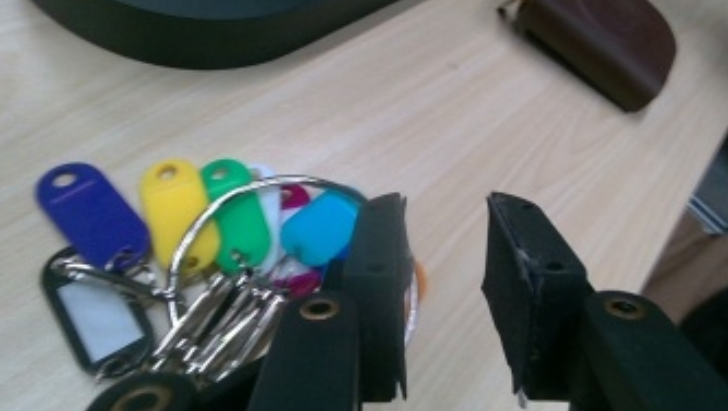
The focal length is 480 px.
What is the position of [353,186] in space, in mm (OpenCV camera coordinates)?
(-4, -8, 208)

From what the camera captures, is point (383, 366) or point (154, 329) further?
point (154, 329)

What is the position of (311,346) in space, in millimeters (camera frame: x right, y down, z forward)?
(-7, 19, 64)

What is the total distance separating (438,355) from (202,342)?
0.284ft

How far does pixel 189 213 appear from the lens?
0.177 meters

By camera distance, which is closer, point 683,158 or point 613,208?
point 613,208

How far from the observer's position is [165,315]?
166 millimetres

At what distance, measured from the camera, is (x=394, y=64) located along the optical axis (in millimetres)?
249

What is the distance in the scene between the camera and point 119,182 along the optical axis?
182mm

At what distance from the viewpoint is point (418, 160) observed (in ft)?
0.737

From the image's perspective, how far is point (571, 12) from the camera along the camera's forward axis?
0.864ft

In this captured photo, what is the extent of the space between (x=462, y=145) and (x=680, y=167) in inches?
5.98

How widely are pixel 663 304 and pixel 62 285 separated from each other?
30.7 cm

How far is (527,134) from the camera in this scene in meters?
0.254

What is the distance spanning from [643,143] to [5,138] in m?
0.316

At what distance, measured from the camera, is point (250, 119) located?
0.688 ft

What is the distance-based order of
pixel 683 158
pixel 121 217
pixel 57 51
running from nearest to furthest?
pixel 121 217
pixel 57 51
pixel 683 158

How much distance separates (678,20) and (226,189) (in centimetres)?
38.4

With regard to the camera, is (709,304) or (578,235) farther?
(709,304)

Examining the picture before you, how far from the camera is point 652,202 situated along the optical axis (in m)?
0.256

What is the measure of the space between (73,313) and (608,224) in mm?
236

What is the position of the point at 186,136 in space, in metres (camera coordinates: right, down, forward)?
(-0.071, -0.028, 0.198)

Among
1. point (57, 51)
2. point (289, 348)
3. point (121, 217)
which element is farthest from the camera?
point (57, 51)
